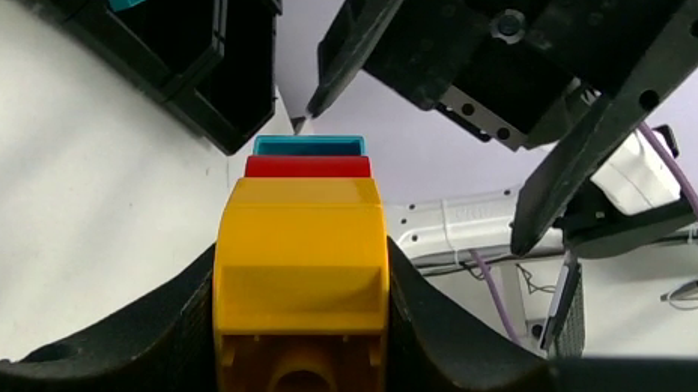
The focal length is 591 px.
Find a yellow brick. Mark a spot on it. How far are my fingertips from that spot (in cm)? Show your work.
Where the fingertips would meet: at (307, 243), depth: about 14.9 cm
Yellow brick: at (301, 321), depth: about 10.2 cm
Ahead = object depth - fingertip depth = 10.2 - 14.9 = -4.7 cm
Right of the fingertips: about 0.1 cm
Down from the fingertips: about 0.8 cm
Distance = sqrt(ahead^2 + right^2 + down^2) = sqrt((-4.7)^2 + 0.1^2 + 0.8^2) = 4.8 cm
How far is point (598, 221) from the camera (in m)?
0.567
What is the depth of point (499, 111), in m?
0.275
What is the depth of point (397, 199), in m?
0.992
